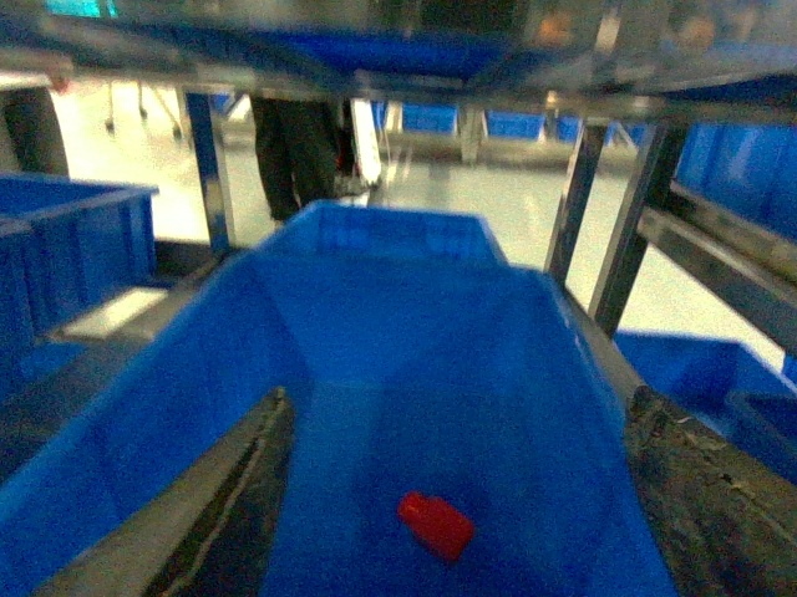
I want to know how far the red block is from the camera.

40.7cm

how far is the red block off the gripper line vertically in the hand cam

Down by 28.5cm

